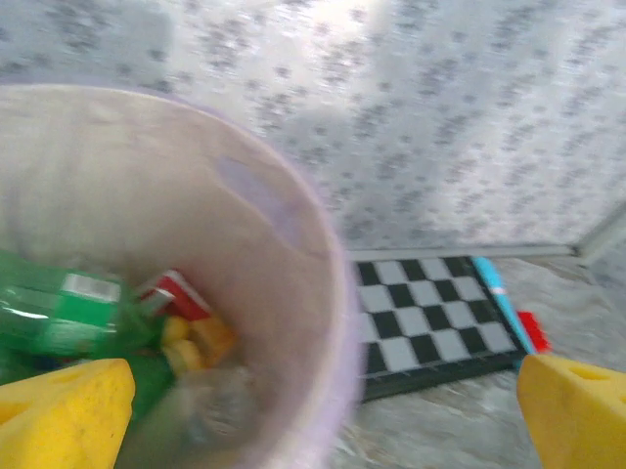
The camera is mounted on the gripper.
Question: If the image is split into two equal columns numbered 0 and 1 from the right, which holds the green bottle at (60, 312), column 0 or column 1?
Answer: Column 1

Question: Swinging the camera to the left, is the round cream-white bin at (133, 183) lost from view earlier or later than the middle of the current shot?
Answer: Later

